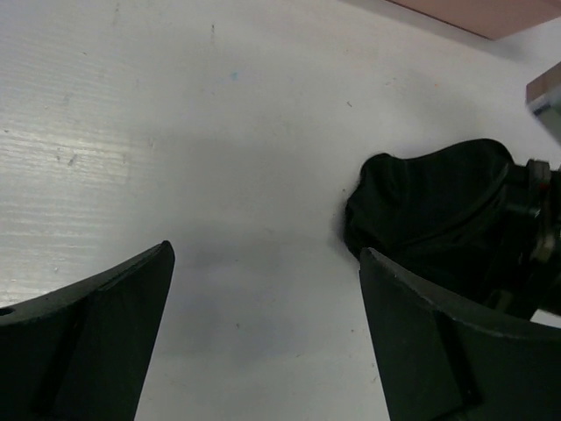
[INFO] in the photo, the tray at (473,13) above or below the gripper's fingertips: above
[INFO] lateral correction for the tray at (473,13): right 18.4 centimeters
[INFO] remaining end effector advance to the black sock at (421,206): 13.3 centimeters
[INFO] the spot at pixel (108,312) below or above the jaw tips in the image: below
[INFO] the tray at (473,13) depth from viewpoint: 31.7 centimeters
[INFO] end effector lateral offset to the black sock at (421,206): right 14.0 centimeters
